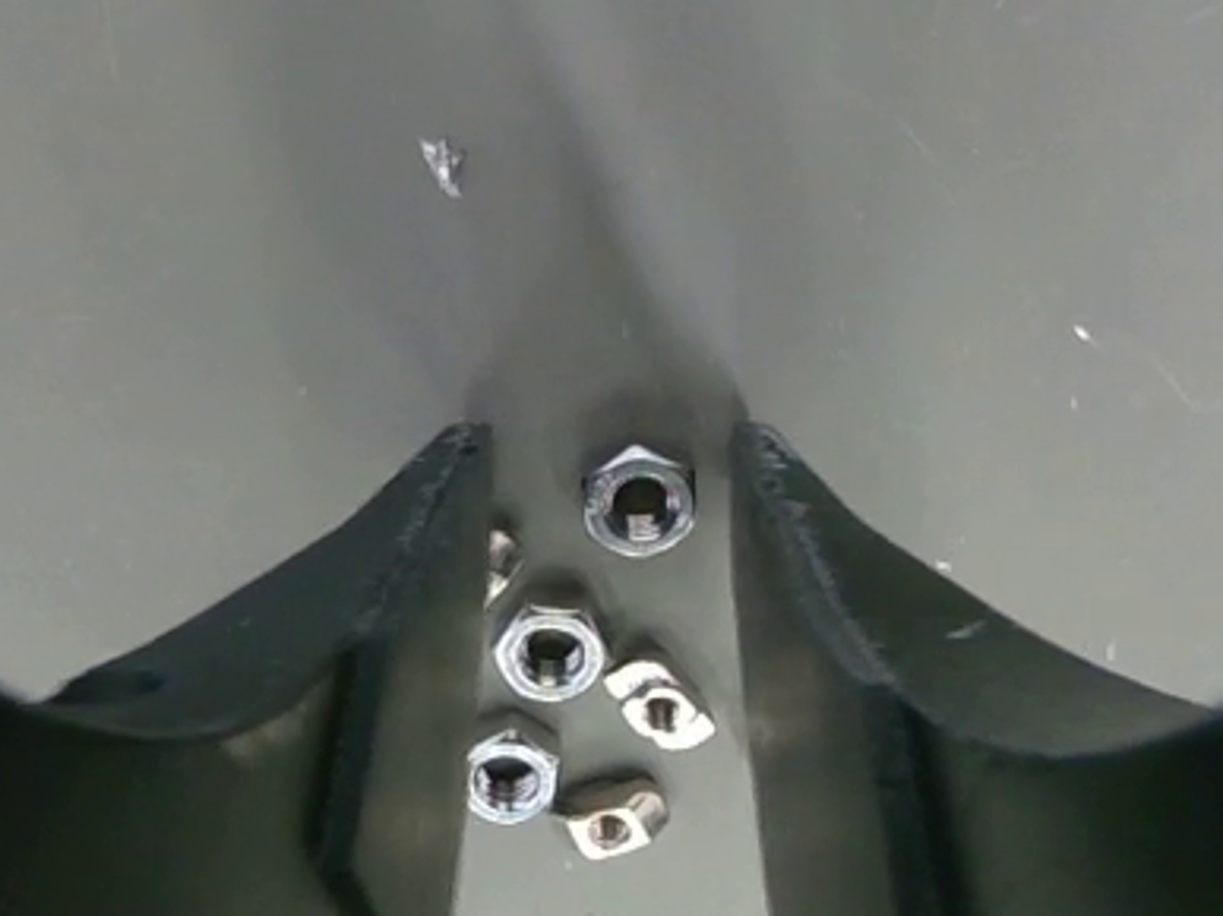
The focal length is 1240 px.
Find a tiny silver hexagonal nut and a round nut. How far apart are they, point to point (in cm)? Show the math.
Tiny silver hexagonal nut: at (617, 816), depth ≈ 16.3 cm
Round nut: at (545, 649), depth ≈ 16.0 cm
Gap across the image ≈ 2.5 cm
Depth gap = 16.3 - 16.0 = 0.3 cm
Straight-line distance = sqrt(gap across the image^2 + depth gap^2) = sqrt(2.5^2 + 0.3^2) = 2.5 cm
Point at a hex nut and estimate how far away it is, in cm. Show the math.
Position in the image: (636, 491)
Edges: (586, 502), (693, 502)
Span in pixels = 693 - 586 = 107 px
Physical span ≈ 1.3 cm
Distance = focal length * physical span / span in pixels = 1240 * 1.3 / 107 = 15.1 cm
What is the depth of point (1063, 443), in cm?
15.1
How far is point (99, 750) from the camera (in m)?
0.043
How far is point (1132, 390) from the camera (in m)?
0.149
